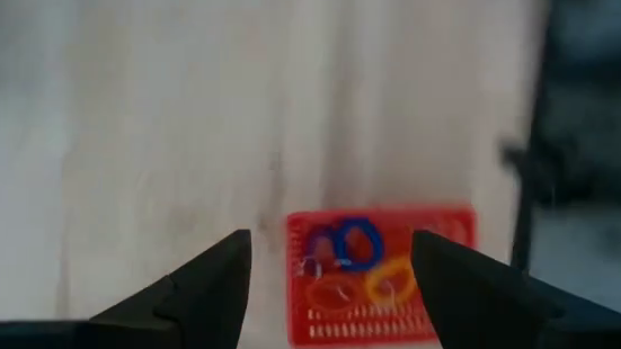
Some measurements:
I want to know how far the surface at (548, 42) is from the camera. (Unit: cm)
34.3 centimetres.
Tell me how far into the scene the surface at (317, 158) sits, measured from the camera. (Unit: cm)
33.9 centimetres.
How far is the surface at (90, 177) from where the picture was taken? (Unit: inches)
12.8 inches.
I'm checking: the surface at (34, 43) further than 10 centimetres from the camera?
Yep.
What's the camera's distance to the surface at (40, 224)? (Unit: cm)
32.6 centimetres.
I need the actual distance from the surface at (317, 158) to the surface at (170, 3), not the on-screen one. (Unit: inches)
7.4 inches.
